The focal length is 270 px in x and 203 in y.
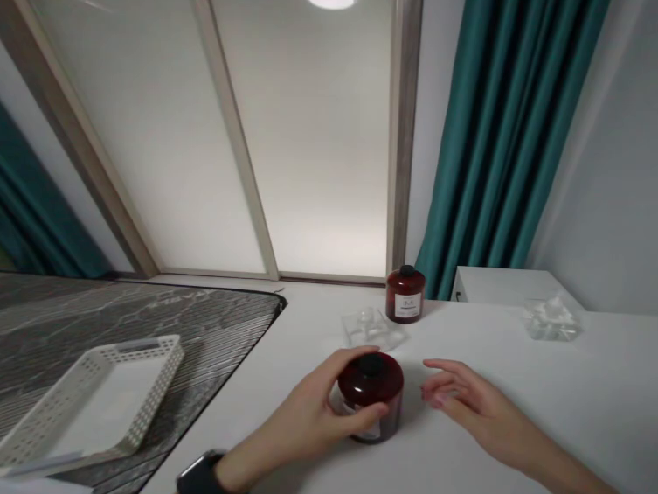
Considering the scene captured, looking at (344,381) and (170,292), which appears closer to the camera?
(344,381)

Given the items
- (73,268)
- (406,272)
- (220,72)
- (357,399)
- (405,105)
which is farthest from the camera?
(73,268)

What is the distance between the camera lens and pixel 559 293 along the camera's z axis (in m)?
0.422

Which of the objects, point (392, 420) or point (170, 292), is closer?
point (392, 420)

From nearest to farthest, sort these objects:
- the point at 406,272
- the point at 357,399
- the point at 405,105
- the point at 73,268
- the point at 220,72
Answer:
the point at 357,399 < the point at 406,272 < the point at 405,105 < the point at 220,72 < the point at 73,268

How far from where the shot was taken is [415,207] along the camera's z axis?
4.033 ft

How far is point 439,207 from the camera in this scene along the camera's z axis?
1.114 meters

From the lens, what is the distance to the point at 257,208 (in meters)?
1.740

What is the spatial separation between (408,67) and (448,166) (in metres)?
0.502

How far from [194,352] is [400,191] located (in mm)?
1056

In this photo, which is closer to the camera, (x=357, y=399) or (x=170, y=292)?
(x=357, y=399)

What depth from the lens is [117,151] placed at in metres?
1.734

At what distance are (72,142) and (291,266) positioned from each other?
148.3 cm

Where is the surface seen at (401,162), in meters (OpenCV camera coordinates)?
(0.324, -0.502, 1.147)

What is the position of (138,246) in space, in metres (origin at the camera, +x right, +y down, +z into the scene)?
(-1.336, -0.027, 2.318)

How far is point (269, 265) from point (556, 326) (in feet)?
5.806

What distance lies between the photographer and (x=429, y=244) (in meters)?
1.264

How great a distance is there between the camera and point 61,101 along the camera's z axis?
5.220ft

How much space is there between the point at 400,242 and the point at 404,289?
3.171 ft

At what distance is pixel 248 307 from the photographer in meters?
0.947

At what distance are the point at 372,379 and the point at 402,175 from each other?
3.657 ft

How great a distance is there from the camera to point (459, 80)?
2.629 ft

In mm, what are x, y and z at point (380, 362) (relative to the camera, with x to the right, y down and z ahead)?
(61, 174, 323)
